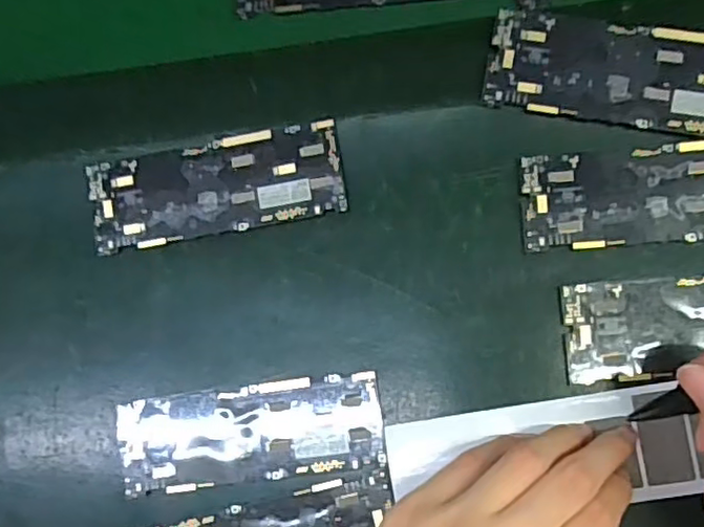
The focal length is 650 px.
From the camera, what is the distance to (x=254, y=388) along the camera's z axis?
304 mm

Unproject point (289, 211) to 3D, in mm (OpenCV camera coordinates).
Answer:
(-29, -24, 316)

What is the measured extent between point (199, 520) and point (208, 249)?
0.421 ft

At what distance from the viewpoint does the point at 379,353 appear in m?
0.30

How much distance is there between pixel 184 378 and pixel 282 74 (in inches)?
6.07

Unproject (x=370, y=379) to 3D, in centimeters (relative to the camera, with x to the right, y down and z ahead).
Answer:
(0.9, 5.4, 29.6)

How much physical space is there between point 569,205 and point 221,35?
0.621 ft

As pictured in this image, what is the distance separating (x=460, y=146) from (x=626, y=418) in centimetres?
14.5

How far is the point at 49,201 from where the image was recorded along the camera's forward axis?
0.34 metres

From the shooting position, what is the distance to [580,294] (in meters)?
0.29

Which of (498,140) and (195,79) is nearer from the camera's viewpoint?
(498,140)

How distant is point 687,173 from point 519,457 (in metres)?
0.15

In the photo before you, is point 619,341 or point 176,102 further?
point 176,102

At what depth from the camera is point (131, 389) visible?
1.037 ft

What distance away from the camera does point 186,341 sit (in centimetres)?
31.5

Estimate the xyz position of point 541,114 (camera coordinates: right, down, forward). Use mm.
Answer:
(87, -67, 302)

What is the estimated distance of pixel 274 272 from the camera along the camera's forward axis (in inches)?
12.46

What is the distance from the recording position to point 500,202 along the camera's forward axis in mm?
303

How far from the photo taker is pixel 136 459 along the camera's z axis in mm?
305

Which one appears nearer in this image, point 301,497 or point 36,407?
point 301,497

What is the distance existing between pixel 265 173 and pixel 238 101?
39 millimetres
